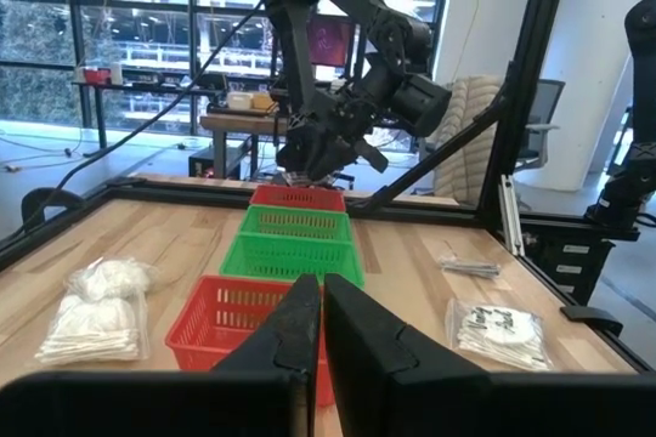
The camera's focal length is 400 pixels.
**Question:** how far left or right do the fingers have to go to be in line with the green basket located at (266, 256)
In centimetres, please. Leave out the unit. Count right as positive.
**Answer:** -4

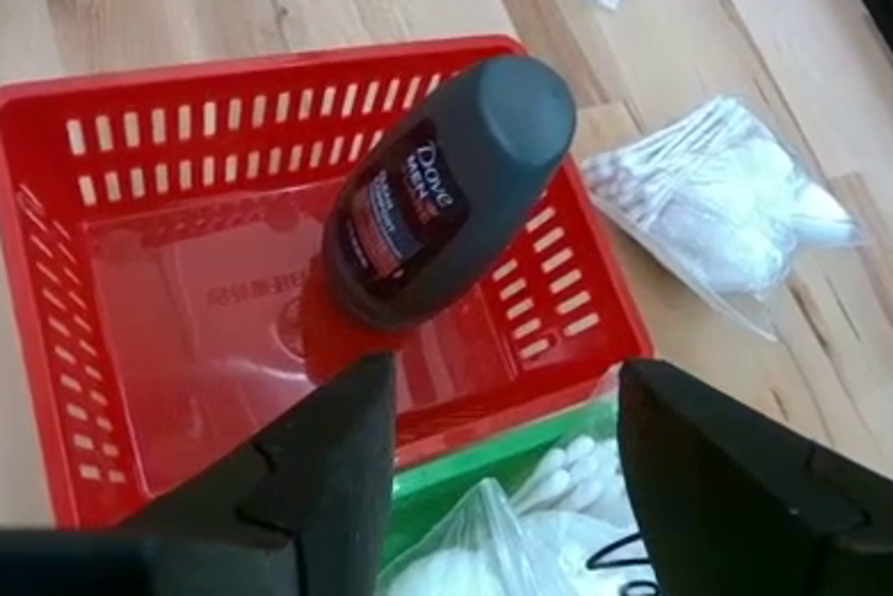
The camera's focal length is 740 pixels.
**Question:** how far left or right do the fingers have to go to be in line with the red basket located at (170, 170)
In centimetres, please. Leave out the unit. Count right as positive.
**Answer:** -9

